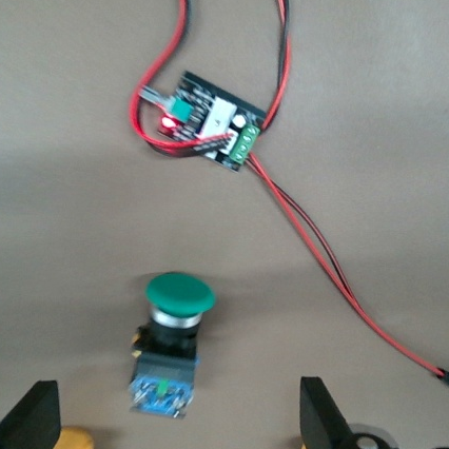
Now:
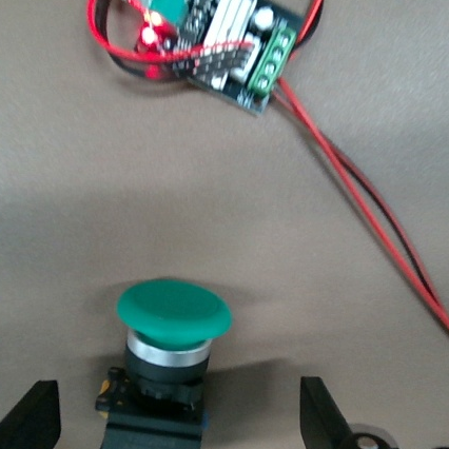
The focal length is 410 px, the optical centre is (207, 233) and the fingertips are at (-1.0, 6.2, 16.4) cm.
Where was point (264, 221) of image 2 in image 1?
[238, 238]
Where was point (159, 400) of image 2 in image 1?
[170, 347]
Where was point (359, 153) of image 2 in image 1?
[301, 196]
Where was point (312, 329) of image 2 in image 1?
[267, 304]
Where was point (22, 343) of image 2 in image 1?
[83, 309]
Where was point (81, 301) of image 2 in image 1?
[121, 285]
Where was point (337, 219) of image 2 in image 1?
[285, 238]
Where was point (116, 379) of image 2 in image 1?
[143, 334]
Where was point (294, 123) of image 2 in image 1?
[259, 178]
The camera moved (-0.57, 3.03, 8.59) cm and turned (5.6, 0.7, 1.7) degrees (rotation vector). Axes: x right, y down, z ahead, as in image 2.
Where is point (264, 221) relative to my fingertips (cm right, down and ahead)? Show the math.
Same point in image 1: (238, 238)
Lens distortion: small
Corrected for the turn = (238, 238) rotated by (-5.6, -0.7, -1.7) degrees = (234, 277)
Parallax in y = 277 − 221 = 56 px
Pixels from centre = 277 − 233 = 44 px
Depth = (focal length × move down − pixels from centre × move ahead) ÷ parallax = (410 × 3.03 − 44 × 8.59) ÷ 56 = (1242.3 − 377.96) ÷ 56 = 864.34 ÷ 56 = 15.4 cm
Right of the camera = (x − centre x) × depth ÷ focal length = (264 − 207) × 15.4 ÷ 410 = 2.1 cm
Down from the camera = (y − centre y) × depth ÷ focal length = (221 − 233) × 15.4 ÷ 410 = -0.5 cm
Offset = (right, down, depth) − fingertips = (2.1, -0.5, 15.4) − (-1.0, 6.2, 16.4) = (3.1, -6.7, -1.0) cm
Between the fingers? no
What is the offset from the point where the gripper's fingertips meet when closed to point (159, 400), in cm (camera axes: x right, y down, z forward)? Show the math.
Same point in image 1: (170, 347)
Lens distortion: small
Corrected for the turn = (170, 347) rotated by (-5.6, -0.7, -1.7) degrees = (168, 393)
Parallax in x = 168 − 159 = 9 px, too small to triangulate
Depth ≈ 13.9 cm
Right of the camera = (x − centre x) × depth ÷ focal length = (159 − 207) × 13.9 ÷ 410 = -1.6 cm
Down from the camera = (y − centre y) × depth ÷ focal length = (400 − 233) × 13.9 ÷ 410 = 5.7 cm
Offset = (right, down, depth) − fingertips = (-1.6, 5.7, 13.9) − (-1.0, 6.2, 16.4) = (-0.6, -0.5, -2.5) cm
Between the fingers? yes
